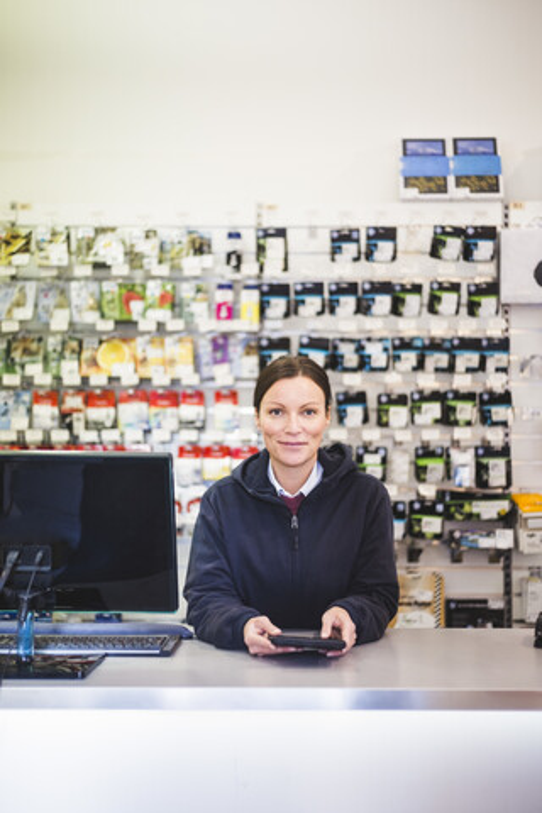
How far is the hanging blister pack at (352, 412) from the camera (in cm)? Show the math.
Edges: (352, 391), (352, 428)
Real size ~ 19.5 cm
Size in pixels = 428 - 391 = 37 px
Focal length ~ 820 px
Distance = focal length * real size / size in pixels = 820 * 19.5 / 37 = 432.2 cm
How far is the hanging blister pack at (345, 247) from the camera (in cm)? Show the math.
Edges: (345, 228), (345, 262)
Real size ~ 17.4 cm
Size in pixels = 262 - 228 = 34 px
Distance = focal length * real size / size in pixels = 820 * 17.4 / 34 = 419.6 cm
